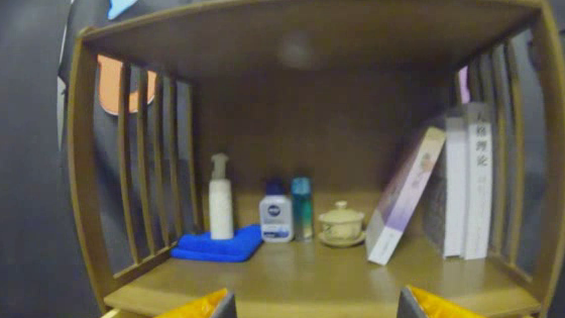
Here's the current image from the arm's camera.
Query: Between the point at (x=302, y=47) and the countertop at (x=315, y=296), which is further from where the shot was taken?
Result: The point at (x=302, y=47)
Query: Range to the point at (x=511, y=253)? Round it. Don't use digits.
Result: Thirty-three centimetres
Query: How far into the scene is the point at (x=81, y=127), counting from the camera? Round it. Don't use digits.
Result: Thirty-four centimetres
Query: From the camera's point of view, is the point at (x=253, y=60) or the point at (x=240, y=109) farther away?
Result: The point at (x=240, y=109)
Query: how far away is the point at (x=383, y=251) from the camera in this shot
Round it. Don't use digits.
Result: Forty-four centimetres
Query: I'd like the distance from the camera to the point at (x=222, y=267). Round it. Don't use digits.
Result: Forty-eight centimetres
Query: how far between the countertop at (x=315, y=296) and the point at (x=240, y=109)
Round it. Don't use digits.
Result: Forty-three centimetres
